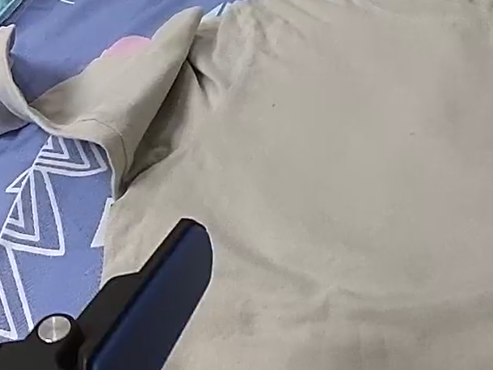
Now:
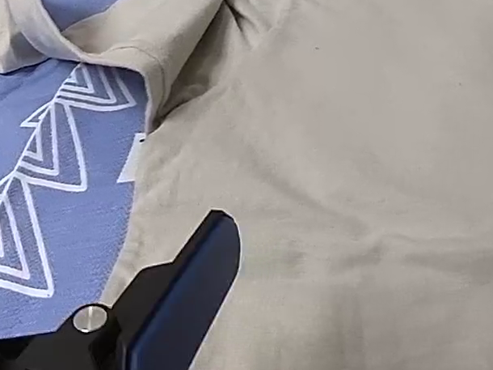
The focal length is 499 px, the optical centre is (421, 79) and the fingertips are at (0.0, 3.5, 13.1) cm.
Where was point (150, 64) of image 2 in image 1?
[109, 136]
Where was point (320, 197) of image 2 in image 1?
[274, 258]
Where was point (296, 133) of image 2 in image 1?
[254, 194]
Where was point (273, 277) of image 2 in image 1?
[229, 335]
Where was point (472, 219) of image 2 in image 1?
[426, 274]
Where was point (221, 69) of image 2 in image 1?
[182, 132]
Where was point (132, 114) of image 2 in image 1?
[104, 179]
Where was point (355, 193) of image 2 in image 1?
[307, 252]
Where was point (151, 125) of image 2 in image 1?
[117, 191]
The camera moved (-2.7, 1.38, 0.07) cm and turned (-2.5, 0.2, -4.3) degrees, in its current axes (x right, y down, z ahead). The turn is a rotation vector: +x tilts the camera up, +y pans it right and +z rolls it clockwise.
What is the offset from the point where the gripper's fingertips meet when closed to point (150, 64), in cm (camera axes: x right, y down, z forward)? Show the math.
In image 1: (109, 136)
Lens distortion: too large to triangulate
Estimated depth ~ 20.7 cm
Right of the camera ~ -12.6 cm
Down from the camera ~ -0.7 cm
From the fingertips = (right, down, depth) - fingertips = (-12.6, -0.7, 20.7) - (0.0, 3.5, 13.1) = (-12.6, -4.2, 7.6) cm
Would closing now pinch that exact spot? no
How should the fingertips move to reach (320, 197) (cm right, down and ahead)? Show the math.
In image 1: (274, 258)
Lens distortion: too large to triangulate
Estimated depth ~ 19.9 cm
Right of the camera ~ -4.2 cm
Down from the camera ~ 4.9 cm
From the fingertips = (right, down, depth) - fingertips = (-4.2, 4.9, 19.9) - (0.0, 3.5, 13.1) = (-4.2, 1.4, 6.8) cm
Would closing now pinch that exact spot? no
